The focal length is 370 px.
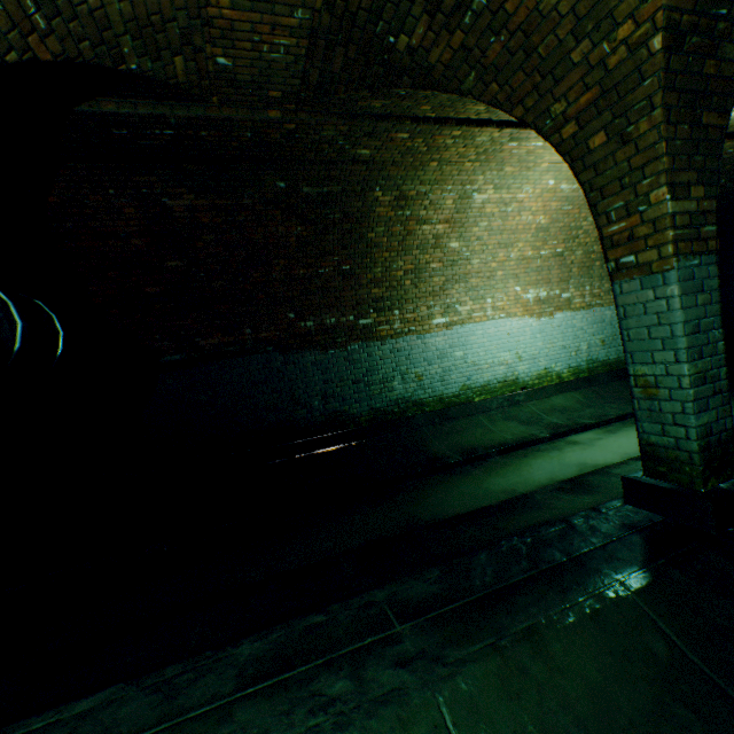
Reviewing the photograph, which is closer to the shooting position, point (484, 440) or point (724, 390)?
point (724, 390)

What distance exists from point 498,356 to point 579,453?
2.82m

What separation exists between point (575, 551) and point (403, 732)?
163 centimetres

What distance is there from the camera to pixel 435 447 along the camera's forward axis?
6633 mm

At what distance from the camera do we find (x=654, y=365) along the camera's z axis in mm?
2742

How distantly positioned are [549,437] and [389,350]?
332 centimetres

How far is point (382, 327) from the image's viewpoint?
716cm

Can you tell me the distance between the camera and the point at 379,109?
168 inches

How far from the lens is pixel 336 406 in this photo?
689cm

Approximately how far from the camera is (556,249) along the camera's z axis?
8.20 m

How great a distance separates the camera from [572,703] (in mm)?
1648

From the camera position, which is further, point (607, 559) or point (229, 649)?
point (607, 559)

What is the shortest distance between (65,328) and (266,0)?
5.14 meters

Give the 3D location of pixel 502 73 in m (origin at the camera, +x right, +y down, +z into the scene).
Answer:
(1.09, -2.34, 2.94)

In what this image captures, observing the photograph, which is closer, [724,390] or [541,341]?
[724,390]

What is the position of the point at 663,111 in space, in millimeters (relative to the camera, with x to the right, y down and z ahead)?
(1889, -1626, 2338)

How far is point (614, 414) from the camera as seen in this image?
718 centimetres

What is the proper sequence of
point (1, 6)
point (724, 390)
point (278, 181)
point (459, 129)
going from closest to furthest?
point (1, 6) < point (724, 390) < point (459, 129) < point (278, 181)

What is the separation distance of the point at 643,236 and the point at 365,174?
13.4 feet

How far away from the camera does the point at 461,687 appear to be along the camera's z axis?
5.54ft

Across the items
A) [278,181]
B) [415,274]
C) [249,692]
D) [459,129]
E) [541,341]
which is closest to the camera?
[249,692]

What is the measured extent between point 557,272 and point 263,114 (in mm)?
7107

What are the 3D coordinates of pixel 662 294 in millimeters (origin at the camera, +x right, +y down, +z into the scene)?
(2093, -516, 2602)
